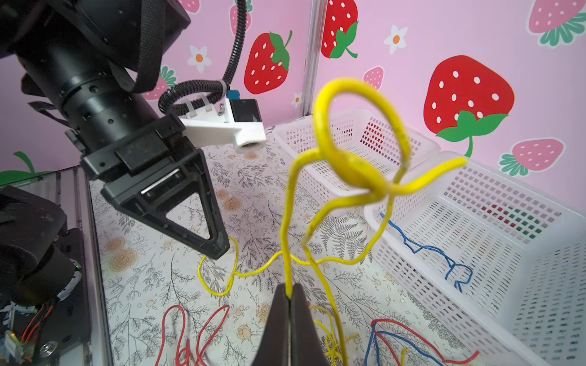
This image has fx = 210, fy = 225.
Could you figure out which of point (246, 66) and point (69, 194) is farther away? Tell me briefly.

The more distant is point (246, 66).

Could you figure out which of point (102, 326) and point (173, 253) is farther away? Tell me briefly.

The more distant is point (173, 253).

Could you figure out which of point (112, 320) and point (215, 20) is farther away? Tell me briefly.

The more distant is point (215, 20).

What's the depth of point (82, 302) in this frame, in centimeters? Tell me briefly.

Approximately 29.1 cm.

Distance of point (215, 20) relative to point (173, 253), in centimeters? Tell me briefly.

~52.9 cm

